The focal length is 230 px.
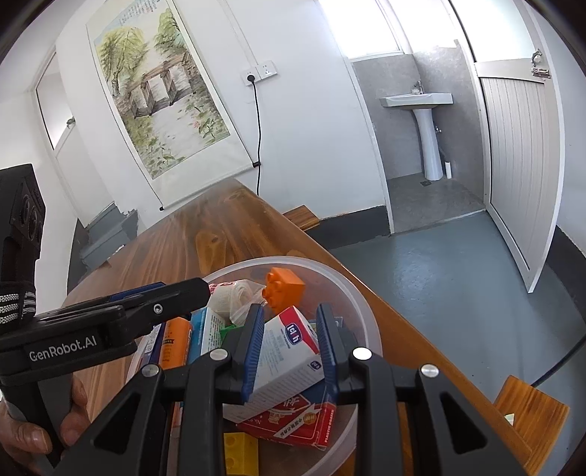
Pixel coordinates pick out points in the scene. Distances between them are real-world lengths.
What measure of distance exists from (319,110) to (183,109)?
29.94 inches

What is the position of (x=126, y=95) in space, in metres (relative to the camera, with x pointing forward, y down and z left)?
(0.981, -0.945, 1.049)

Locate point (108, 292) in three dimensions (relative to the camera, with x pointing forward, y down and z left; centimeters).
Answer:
(43.6, 13.1, 46.9)

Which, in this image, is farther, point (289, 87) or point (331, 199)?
point (331, 199)

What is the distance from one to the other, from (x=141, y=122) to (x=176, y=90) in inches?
12.93

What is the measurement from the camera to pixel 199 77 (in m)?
0.960

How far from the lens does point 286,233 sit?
0.329 metres

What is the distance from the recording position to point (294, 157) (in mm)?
1197

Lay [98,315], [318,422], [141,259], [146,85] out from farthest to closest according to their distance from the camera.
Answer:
1. [146,85]
2. [141,259]
3. [318,422]
4. [98,315]

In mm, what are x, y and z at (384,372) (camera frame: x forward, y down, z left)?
(63, 44, -31)

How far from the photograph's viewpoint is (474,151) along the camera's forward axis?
119.7 centimetres

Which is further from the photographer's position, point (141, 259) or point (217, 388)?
point (141, 259)

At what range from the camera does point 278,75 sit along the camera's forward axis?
0.957 m

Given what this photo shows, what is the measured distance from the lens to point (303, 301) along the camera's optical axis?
0.663 feet

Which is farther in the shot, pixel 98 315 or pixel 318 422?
pixel 318 422

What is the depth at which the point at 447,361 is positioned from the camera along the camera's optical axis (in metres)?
0.115

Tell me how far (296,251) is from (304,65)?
108.9cm

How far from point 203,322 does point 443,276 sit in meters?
1.193

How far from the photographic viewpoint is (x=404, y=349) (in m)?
0.138

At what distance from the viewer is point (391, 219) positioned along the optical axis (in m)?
1.367

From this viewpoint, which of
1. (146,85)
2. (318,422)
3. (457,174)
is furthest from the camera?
(457,174)

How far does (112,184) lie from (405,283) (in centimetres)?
209.1

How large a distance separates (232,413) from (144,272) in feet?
1.434
